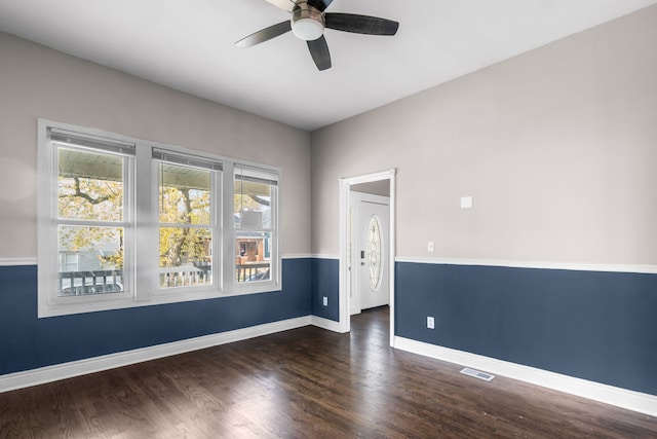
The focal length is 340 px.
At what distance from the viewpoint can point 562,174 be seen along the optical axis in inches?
118

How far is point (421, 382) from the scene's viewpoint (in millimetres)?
3135

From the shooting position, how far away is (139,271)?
3.64 metres

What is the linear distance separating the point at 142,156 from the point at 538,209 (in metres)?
4.04

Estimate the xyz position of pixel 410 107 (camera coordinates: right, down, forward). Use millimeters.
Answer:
(987, -1353, 4117)

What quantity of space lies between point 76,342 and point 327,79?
3639 millimetres

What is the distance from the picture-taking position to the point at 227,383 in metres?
3.13

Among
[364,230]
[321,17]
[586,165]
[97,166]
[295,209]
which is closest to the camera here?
[321,17]

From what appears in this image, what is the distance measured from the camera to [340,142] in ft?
16.3

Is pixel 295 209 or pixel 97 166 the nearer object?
pixel 97 166

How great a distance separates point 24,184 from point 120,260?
1.07 metres

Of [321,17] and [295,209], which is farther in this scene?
[295,209]

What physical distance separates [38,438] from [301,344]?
2.56 meters

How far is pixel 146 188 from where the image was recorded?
3730 millimetres

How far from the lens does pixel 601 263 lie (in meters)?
2.79

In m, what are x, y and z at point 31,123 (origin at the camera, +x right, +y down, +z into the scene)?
(-2.68, -0.86, 3.07)

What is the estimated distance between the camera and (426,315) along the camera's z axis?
3.89m

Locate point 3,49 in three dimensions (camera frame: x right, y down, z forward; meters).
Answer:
(-2.81, -1.47, 2.95)

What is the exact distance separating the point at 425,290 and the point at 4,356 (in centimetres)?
401

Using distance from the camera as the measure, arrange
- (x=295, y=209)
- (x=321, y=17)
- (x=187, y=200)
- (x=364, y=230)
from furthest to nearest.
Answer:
(x=364, y=230)
(x=295, y=209)
(x=187, y=200)
(x=321, y=17)

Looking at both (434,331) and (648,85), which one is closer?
(648,85)

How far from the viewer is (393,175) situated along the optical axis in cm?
425

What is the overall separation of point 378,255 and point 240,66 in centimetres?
427
